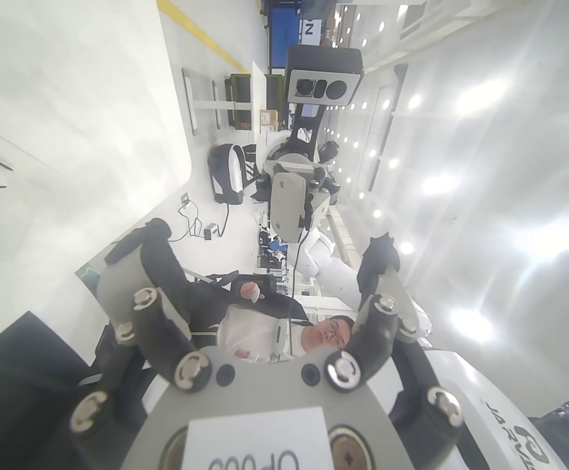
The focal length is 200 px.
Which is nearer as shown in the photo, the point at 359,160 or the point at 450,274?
the point at 450,274

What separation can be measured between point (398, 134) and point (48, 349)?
615.2 centimetres

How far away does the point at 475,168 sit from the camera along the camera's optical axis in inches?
123.04

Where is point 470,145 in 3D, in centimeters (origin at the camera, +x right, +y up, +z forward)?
(319.6, 143.1, 321.8)

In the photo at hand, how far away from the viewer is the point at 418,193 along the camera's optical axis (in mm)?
4130

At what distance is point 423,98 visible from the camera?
409.9cm

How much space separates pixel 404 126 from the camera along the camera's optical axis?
4.591 metres

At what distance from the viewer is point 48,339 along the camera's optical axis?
19.30 inches

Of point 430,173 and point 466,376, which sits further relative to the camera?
point 430,173

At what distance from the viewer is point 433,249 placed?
3.745m

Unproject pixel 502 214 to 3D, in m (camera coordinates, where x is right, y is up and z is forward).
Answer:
(3.193, 0.269, 2.765)

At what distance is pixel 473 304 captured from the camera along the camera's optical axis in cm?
305.2

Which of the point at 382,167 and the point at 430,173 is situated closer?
the point at 430,173

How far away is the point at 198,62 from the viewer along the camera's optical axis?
6.148 ft

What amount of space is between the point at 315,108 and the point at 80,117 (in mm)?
302

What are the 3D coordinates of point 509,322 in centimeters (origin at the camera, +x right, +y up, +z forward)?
(313.7, -117.6, 263.8)

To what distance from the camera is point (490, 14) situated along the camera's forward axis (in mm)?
3044

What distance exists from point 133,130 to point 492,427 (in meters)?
0.691

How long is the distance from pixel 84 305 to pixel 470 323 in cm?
456.3

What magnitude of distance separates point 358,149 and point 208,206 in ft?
18.818

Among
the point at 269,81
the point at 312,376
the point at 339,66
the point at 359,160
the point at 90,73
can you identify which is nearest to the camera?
the point at 312,376

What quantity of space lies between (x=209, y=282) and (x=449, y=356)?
1.048 m

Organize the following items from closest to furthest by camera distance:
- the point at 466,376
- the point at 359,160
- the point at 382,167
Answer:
the point at 466,376, the point at 382,167, the point at 359,160
